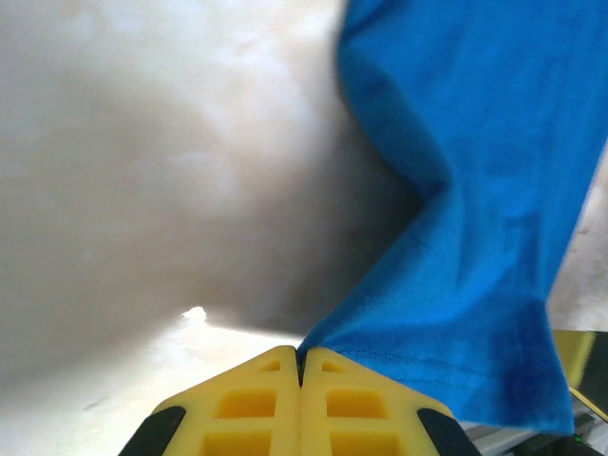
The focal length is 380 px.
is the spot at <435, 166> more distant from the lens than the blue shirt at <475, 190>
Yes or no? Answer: no
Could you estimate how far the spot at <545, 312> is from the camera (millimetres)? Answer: Approximately 225 mm.
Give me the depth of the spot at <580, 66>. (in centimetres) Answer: Approximately 18.6 cm.
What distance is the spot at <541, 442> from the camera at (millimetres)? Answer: About 339 mm.
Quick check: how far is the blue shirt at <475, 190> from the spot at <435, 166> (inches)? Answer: About 1.6 in apart.
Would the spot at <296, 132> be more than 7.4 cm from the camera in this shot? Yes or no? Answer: yes
